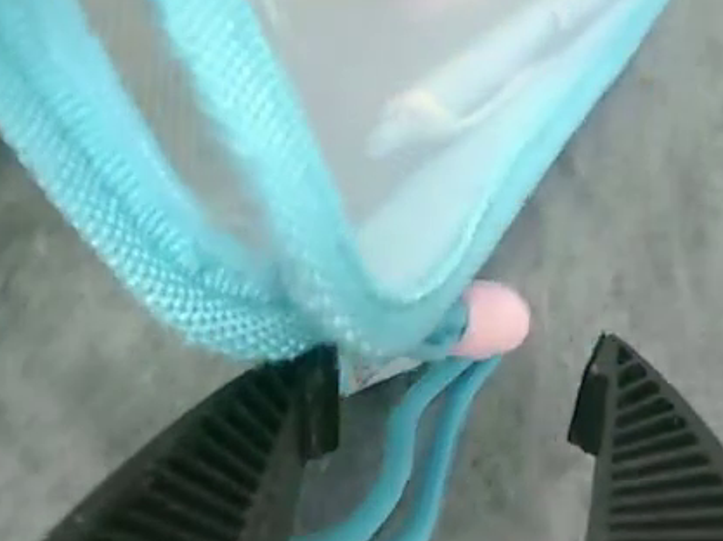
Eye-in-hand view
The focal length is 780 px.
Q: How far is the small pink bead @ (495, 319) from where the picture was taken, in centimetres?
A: roughly 18.7 cm
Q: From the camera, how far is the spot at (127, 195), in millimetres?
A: roughly 121 mm
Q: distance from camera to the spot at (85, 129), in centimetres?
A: roughly 12.2 cm
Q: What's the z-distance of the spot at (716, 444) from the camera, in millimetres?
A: roughly 102 mm
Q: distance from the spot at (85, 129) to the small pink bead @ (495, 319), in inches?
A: roughly 4.1 in
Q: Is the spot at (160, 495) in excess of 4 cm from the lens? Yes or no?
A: yes
